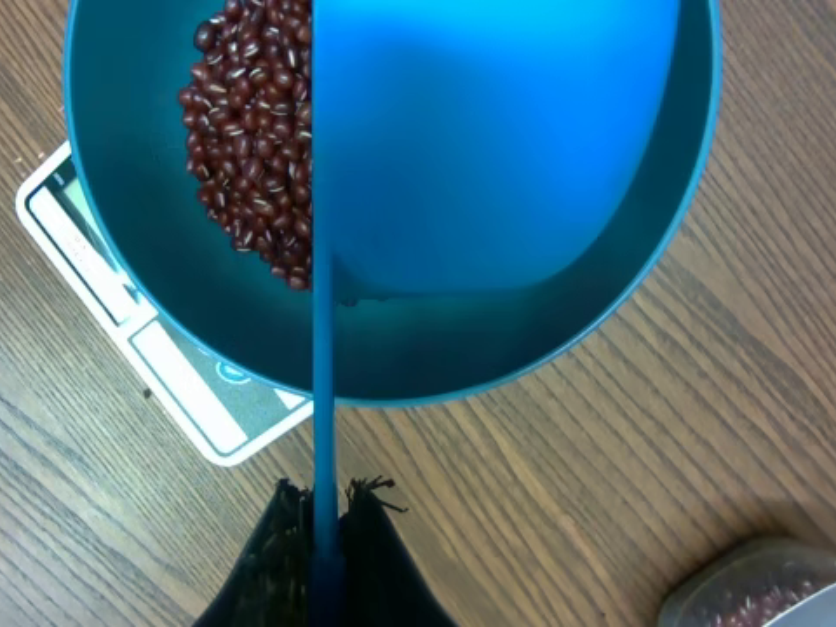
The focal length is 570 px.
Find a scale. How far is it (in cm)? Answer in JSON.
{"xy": [232, 411], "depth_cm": 24.4}
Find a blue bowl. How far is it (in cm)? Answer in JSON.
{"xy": [429, 349], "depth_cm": 17.7}
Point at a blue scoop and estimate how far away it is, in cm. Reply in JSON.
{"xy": [488, 96], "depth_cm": 16.4}
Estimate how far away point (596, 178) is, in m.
0.16
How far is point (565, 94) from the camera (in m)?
0.16
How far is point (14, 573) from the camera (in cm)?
27.8
